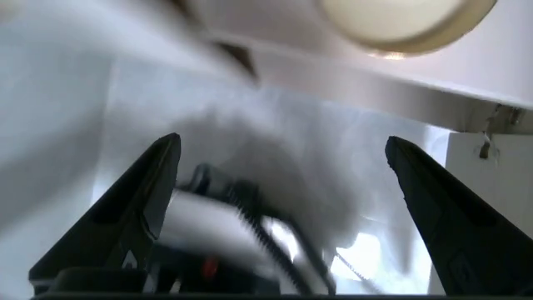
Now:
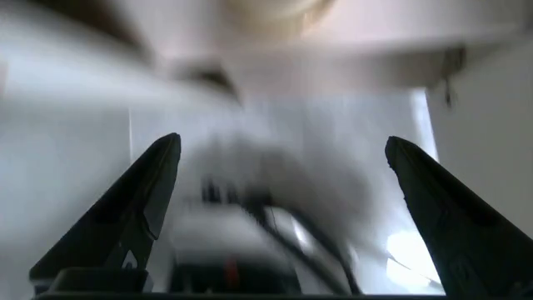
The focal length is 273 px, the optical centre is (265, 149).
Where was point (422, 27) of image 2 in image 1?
[532, 91]
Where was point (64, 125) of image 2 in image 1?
[36, 57]
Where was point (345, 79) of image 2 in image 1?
[375, 94]
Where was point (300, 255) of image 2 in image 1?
[290, 268]
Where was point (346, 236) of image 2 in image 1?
[324, 243]
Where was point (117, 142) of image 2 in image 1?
[95, 90]
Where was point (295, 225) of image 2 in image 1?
[291, 236]
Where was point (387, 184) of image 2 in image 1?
[377, 203]
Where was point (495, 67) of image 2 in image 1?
out of view
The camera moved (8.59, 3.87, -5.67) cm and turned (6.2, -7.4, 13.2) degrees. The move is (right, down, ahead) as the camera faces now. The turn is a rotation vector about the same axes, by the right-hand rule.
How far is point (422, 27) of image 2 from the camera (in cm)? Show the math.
Same point in image 1: (532, 91)
Lens distortion: small
Without the rotation = (532, 91) rotated by (-6.2, 7.4, -13.2) degrees = (580, 45)
Shift in x = 580 - 422 = 158 px
Pixels from centre = 580 - 265 = 315 px
Depth = (focal length * move right - pixels from centre * move ahead) / shift = (273 * 8.59 - 315 * (-5.67)) / 158 = (2345.07 - (-1786.05)) / 158 = 4131.12 / 158 = 26.1 cm
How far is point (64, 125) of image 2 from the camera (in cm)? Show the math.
Same point in image 1: (36, 57)
Lens distortion: small
Without the rotation = (36, 57) rotated by (-6.2, 7.4, -13.2) degrees = (84, 140)
Shift in x = 84 - 64 = 20 px
Pixels from centre = 84 - 265 = -181 px
Depth = (focal length * move right - pixels from centre * move ahead) / shift = (273 * 8.59 - (-181) * (-5.67)) / 20 = (2345.07 - 1026.27) / 20 = 1318.8 / 20 = 65.9 cm
